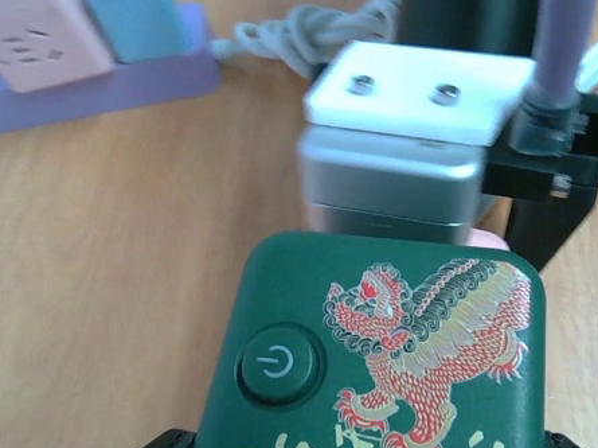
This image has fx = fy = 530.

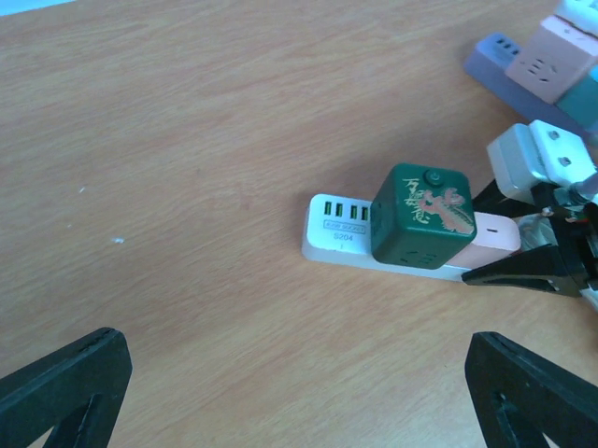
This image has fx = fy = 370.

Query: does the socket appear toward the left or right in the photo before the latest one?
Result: left
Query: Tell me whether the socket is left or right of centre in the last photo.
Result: right
